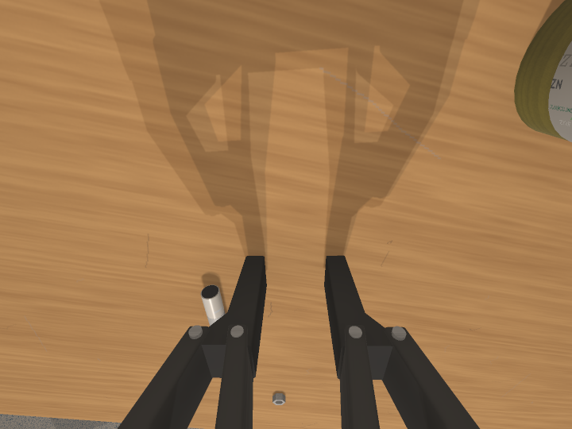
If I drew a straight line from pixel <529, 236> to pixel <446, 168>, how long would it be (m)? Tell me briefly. 0.067 metres
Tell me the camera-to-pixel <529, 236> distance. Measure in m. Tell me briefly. 0.133 metres, roughly.
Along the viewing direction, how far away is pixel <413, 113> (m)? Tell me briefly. Estimated at 0.100 metres.
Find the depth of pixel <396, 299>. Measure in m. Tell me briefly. Looks like 0.158 metres.
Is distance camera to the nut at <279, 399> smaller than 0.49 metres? yes
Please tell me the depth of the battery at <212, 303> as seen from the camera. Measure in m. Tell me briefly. I'd estimate 0.143 metres.
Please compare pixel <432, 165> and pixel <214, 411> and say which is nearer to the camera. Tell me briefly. I'd say pixel <432, 165>.
